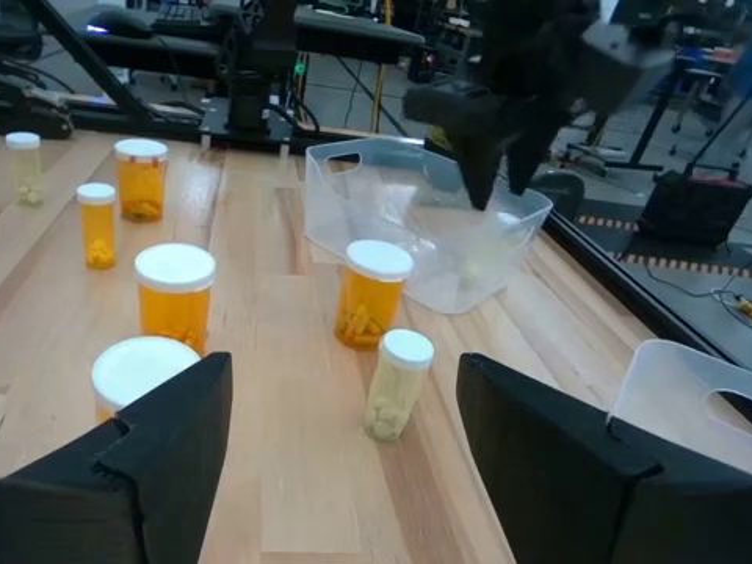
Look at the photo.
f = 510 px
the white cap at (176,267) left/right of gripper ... left
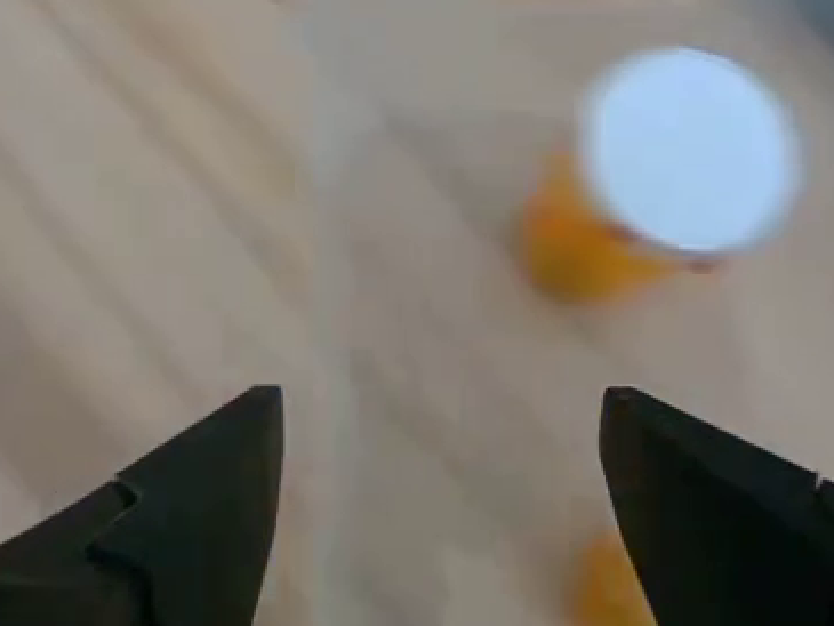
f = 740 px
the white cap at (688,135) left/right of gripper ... right
